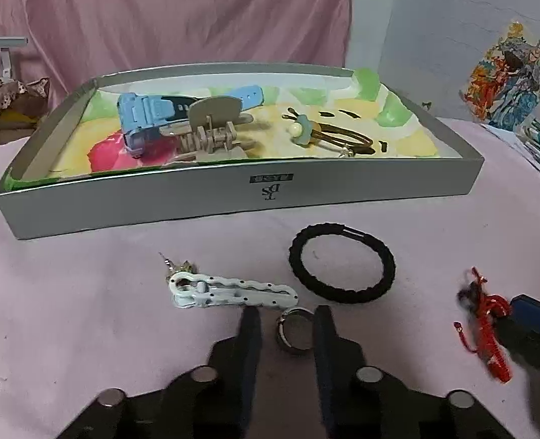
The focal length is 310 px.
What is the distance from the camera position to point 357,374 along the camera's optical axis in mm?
72

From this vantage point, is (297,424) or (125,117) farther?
(125,117)

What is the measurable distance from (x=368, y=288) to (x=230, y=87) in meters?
0.307

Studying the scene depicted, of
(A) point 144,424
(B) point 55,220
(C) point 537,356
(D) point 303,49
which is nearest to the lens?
(A) point 144,424

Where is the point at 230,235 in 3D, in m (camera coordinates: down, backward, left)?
(0.009, -0.167, 0.022)

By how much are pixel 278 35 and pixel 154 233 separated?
3.904ft

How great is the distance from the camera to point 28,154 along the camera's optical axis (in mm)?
172

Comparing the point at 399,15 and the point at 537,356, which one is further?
the point at 399,15

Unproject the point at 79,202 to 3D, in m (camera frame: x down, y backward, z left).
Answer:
(-0.011, -0.144, 0.103)

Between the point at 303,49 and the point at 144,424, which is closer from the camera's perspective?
the point at 144,424

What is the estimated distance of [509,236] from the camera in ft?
0.623

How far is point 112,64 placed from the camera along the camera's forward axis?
978mm

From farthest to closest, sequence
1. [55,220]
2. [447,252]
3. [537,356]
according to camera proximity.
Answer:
[447,252], [55,220], [537,356]

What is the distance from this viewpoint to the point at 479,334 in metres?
0.126

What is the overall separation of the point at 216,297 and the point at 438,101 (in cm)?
118.6

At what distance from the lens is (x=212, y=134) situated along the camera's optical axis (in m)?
0.180

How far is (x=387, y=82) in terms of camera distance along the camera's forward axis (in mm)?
1257

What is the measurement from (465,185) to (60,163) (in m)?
0.334

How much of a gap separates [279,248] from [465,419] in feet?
0.407

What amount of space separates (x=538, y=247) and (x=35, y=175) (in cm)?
39.8

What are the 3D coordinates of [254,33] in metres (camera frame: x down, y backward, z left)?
(-0.737, -1.068, 0.070)

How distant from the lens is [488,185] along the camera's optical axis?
0.806 ft

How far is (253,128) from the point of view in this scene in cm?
26.6
